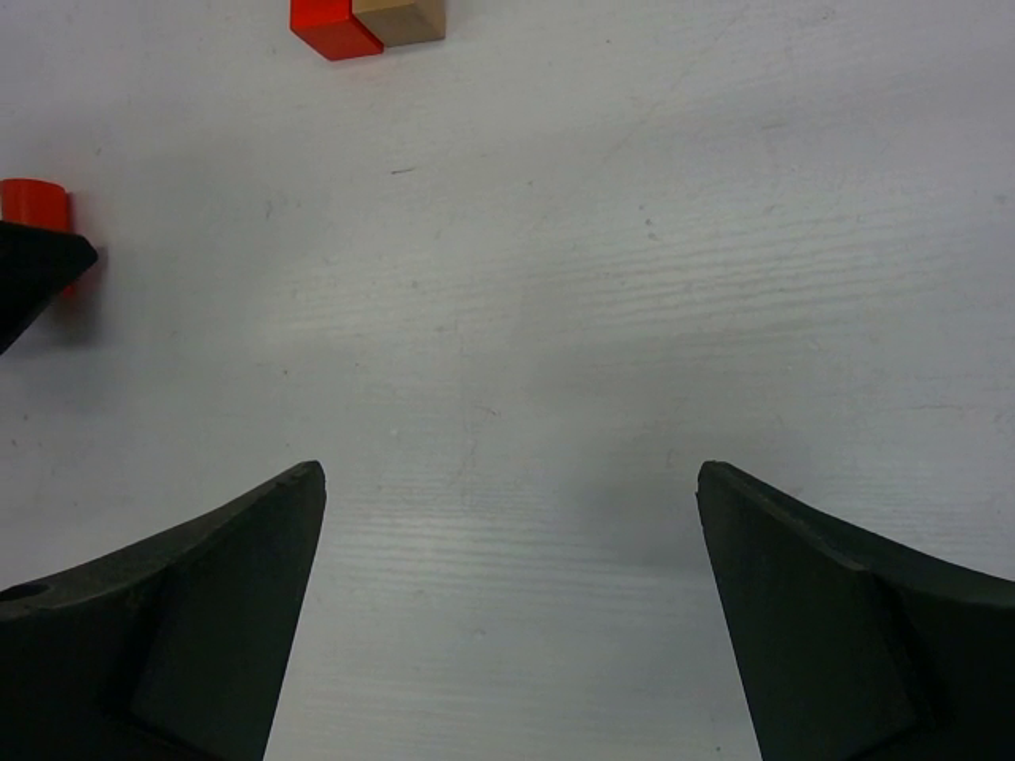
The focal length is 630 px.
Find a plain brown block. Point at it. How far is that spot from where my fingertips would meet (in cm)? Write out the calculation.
Where the fingertips would meet: at (514, 465), depth ≈ 14.9 cm
Plain brown block: at (400, 24), depth ≈ 22.1 cm
Ahead = object depth − fingertip depth = 22.1 − 14.9 = 7.2 cm
Right of the fingertips ≈ -4.2 cm
Down from the fingertips ≈ -14.9 cm
Distance = √(ahead² + right² + down²) = √(7.2² + (-4.2)² + (-14.9)²) = 17.1 cm
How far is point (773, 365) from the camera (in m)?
0.193
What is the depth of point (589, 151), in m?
0.211
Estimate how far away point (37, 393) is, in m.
0.299
